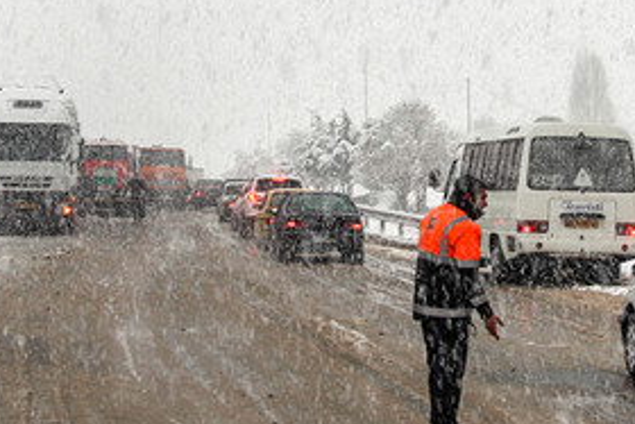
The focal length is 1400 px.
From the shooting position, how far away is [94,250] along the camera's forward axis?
108ft

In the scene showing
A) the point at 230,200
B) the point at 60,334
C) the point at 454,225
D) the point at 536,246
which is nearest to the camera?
the point at 454,225

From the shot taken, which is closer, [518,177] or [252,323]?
[252,323]

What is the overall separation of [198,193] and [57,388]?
62821 millimetres

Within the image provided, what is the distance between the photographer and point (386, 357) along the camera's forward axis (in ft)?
45.7

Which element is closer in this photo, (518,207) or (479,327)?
(479,327)

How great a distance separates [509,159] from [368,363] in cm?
1146

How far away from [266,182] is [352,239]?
504 inches

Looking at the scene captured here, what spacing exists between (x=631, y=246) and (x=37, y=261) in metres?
12.0

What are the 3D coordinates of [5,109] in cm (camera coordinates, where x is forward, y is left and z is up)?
(3873, 841, 278)

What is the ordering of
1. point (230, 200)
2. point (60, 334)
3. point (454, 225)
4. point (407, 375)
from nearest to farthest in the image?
point (454, 225)
point (407, 375)
point (60, 334)
point (230, 200)

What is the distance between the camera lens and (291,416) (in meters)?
10.4

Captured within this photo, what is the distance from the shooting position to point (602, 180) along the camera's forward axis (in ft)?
77.0

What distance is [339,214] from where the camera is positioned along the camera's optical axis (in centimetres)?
2925

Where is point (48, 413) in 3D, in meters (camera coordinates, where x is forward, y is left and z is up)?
(10.42, 1.93, -1.45)

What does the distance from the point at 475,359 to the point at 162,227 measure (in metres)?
34.4

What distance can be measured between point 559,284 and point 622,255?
1587 millimetres

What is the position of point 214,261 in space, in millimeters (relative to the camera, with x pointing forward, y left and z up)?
(29678, 2140, -1036)

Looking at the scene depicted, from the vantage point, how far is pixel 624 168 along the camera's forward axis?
23.5 metres

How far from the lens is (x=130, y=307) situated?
1906 cm

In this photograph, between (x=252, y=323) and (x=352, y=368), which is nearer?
(x=352, y=368)

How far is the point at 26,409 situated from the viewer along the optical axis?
10.7 metres

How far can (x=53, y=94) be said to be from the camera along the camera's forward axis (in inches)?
1558
